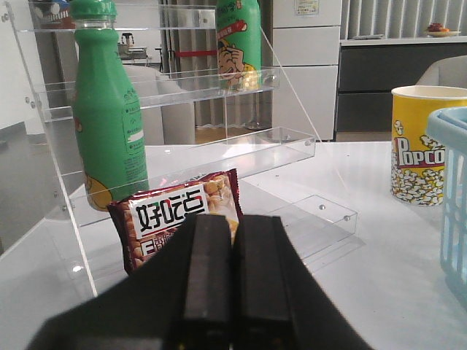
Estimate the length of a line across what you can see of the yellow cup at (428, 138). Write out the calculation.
True span ≈ 19.6 cm
Edge pixels: (428, 205), (429, 86)
Span in the image = √((429 - 428)² + (205 - 86)²) = 119 px
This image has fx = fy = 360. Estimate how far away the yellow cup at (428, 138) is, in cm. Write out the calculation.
Depth = focal length · true span / span in the image = 360 · 19.6 / 119 = 59.3 cm
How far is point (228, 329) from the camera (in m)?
0.070
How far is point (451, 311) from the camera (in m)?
0.364
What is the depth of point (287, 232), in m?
0.521
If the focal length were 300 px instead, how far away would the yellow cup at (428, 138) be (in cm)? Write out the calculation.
Depth = focal length · true span / span in the image = 300 · 19.6 / 119 = 49.4 cm
